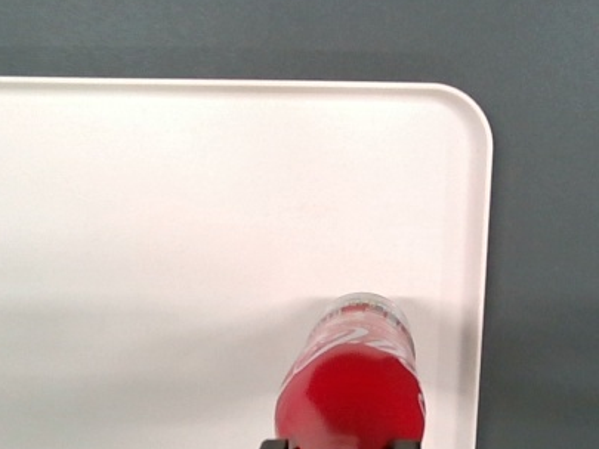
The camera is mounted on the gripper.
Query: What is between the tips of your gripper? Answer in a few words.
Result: A red item with white lettering
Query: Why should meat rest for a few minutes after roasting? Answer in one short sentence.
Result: Resting helps the meat keep its juices when it is cut.
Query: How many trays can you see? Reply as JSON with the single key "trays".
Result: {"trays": 1}
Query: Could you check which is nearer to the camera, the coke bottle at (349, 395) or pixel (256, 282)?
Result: That would be the coke bottle at (349, 395).
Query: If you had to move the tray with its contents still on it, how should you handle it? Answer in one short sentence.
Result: Keep it level and move it slowly so nothing on it slides or tips over.
